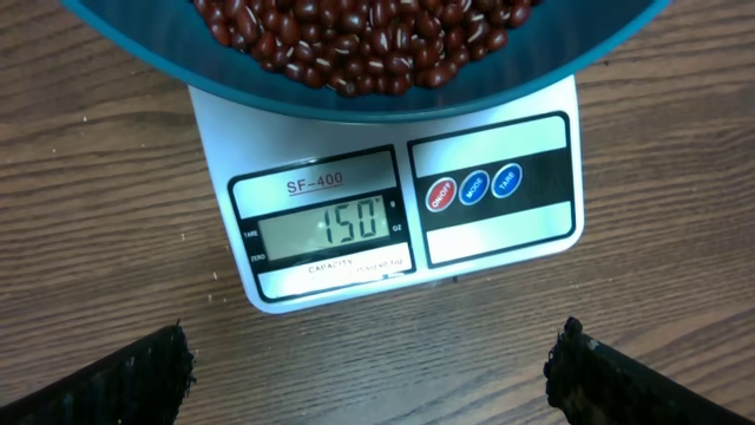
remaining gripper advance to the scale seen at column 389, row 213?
2.9 in
